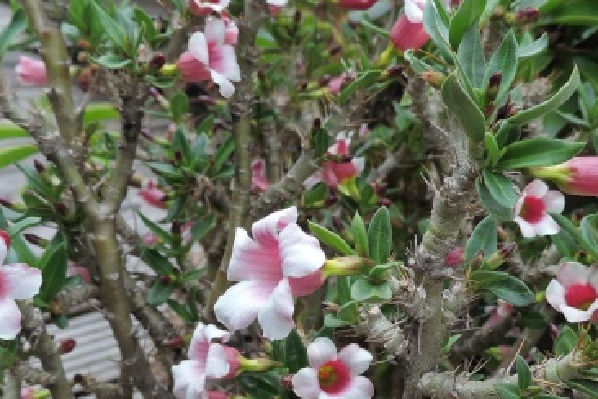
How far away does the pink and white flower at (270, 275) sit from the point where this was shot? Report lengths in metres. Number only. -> 0.391
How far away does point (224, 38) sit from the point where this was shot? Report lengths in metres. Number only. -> 0.478
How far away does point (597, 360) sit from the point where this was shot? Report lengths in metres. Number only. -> 0.369
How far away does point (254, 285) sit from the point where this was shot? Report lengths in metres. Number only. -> 0.389
